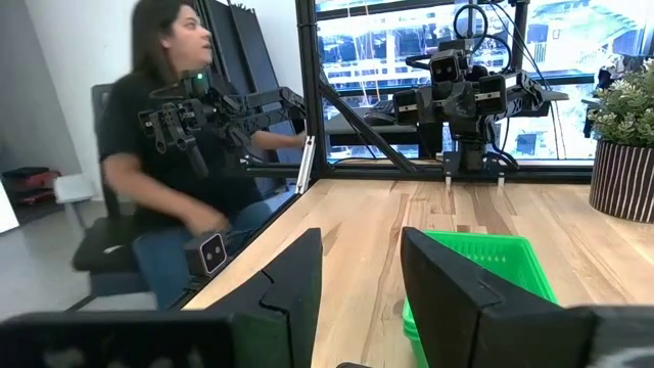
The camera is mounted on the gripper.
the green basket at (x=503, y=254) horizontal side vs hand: right
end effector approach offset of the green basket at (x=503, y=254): 233 mm
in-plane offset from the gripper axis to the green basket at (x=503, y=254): right: 187 mm, down: 152 mm
